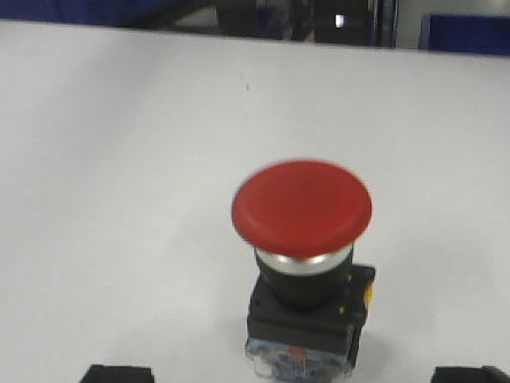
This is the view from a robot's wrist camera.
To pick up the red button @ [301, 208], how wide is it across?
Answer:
32 millimetres
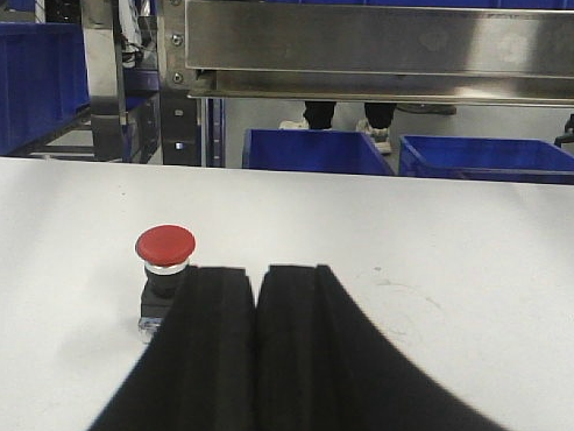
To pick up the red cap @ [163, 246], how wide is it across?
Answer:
37 millimetres
